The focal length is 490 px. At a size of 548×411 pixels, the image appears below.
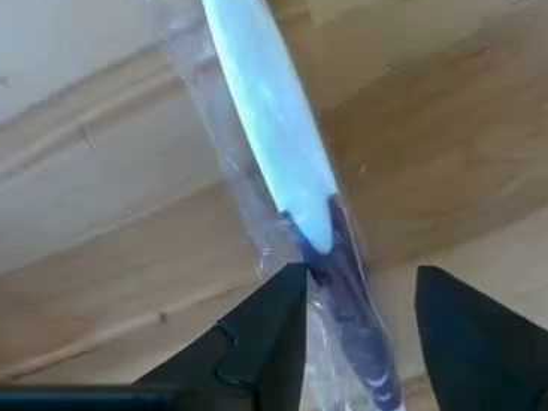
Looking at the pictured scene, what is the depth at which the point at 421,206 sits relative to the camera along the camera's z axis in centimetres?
10.6

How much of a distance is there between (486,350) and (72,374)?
0.110m

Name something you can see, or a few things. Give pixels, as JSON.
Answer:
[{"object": "clear-wrapped toothbrush", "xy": [275, 135]}]

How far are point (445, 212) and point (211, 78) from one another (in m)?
0.059

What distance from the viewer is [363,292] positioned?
0.109 metres

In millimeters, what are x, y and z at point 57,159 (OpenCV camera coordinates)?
(-47, -10, 110)

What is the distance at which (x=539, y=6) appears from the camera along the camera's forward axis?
88mm

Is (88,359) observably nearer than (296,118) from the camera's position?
No

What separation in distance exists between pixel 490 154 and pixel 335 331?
54 mm

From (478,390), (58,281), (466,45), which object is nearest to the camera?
(478,390)

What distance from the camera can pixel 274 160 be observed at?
0.098 meters

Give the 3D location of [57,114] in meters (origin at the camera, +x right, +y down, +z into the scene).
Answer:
(-0.046, -0.019, 0.106)

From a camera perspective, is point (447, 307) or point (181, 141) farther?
point (181, 141)

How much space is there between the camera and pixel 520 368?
59 mm

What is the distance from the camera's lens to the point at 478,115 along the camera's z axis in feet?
0.319

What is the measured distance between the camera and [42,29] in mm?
100

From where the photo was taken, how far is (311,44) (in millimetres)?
96

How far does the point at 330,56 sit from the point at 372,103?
1.3 centimetres
